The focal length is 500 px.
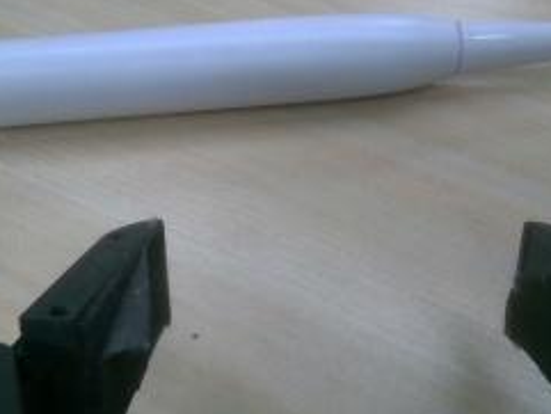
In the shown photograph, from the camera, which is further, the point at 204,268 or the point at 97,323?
the point at 204,268

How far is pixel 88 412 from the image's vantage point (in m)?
0.065

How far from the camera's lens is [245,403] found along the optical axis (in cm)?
11.5

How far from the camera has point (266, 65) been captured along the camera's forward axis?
0.142 meters

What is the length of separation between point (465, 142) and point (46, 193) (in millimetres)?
125

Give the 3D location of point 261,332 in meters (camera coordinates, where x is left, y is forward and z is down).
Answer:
(0.003, 0.123, 0.031)

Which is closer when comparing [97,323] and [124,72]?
[97,323]

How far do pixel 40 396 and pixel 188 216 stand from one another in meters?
0.080

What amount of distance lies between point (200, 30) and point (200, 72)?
1.3 cm

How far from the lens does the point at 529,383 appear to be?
0.110 metres

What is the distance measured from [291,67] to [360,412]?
0.092 meters

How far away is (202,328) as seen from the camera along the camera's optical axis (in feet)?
0.410

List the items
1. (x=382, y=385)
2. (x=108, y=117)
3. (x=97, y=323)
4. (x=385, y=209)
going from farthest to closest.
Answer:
1. (x=108, y=117)
2. (x=385, y=209)
3. (x=382, y=385)
4. (x=97, y=323)

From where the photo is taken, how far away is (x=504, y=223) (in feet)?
0.426

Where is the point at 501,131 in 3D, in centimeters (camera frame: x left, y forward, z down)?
(-6.7, 14.4, -2.2)

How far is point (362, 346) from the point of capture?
118 millimetres

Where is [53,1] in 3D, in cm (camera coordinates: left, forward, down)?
(8.6, 19.6, -8.0)

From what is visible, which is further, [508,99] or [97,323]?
[508,99]

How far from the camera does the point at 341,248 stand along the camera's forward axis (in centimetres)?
13.1

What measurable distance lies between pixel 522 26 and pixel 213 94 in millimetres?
91

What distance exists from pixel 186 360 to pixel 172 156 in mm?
62

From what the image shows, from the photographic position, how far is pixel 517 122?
145 millimetres

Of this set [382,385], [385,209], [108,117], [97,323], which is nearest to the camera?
[97,323]
